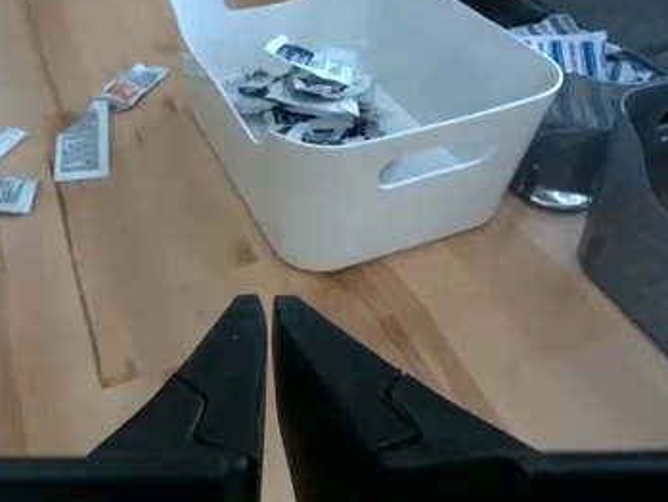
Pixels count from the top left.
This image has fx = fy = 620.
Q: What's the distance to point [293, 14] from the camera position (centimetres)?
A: 40.7cm
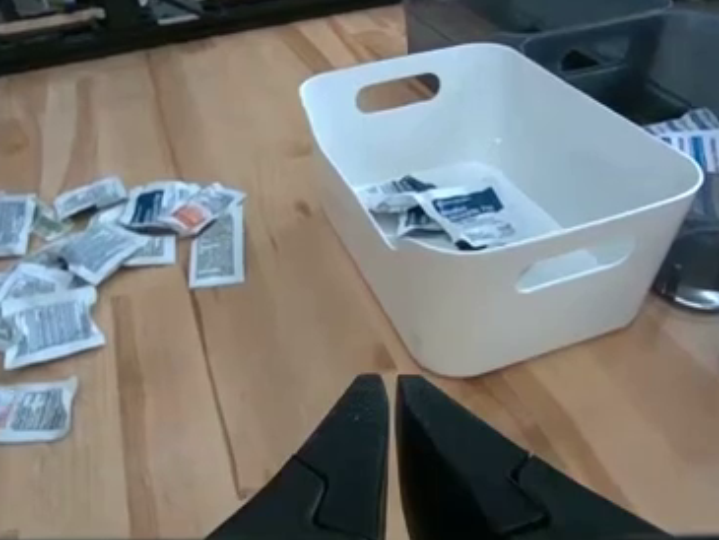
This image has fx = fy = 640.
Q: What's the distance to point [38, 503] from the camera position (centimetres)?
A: 26.0cm
